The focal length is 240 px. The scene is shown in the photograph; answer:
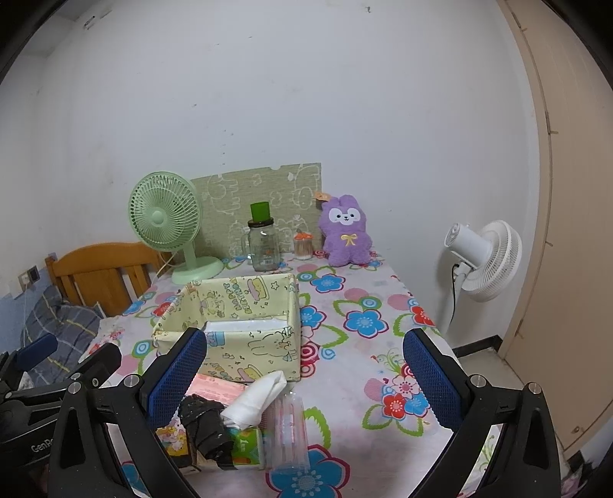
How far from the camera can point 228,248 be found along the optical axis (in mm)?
774

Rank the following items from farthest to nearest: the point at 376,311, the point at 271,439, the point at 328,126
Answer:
the point at 328,126
the point at 376,311
the point at 271,439

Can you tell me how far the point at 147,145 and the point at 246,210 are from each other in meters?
0.450

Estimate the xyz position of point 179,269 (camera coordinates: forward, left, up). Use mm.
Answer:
(673, 398, -23)

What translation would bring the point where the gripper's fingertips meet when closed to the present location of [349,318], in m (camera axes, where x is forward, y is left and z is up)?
(0.296, -0.082, -0.067)

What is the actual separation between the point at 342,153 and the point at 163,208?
53.4cm

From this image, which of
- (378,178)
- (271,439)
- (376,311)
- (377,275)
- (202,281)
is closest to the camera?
(271,439)

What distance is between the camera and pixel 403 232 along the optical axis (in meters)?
0.770

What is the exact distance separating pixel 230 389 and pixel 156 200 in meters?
0.464

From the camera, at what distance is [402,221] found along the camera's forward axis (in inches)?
29.72

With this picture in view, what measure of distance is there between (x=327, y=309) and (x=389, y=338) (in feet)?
0.466

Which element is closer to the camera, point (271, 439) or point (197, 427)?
point (197, 427)

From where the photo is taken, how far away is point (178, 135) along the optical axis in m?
0.616

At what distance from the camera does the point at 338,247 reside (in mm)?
631

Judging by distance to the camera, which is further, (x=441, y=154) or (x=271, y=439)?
(x=441, y=154)

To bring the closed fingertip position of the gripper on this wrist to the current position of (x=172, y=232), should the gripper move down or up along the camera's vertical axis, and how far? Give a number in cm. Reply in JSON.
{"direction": "up", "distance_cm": 11.2}

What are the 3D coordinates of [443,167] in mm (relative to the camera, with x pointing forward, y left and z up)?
(682, -492, 335)

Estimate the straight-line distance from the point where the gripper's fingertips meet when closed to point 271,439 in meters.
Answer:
0.185

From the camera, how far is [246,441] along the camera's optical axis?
0.192 m

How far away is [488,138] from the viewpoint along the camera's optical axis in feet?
2.053

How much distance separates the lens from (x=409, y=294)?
47.8 cm

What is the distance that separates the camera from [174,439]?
181 millimetres

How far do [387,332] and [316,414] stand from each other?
0.631 feet

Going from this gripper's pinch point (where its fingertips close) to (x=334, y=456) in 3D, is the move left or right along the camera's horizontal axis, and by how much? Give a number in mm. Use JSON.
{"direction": "right", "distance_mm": 31}

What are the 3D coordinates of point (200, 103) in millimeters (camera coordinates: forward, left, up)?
(580, 337, 512)

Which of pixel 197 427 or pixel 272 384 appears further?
pixel 272 384

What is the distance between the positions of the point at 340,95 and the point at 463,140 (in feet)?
1.567
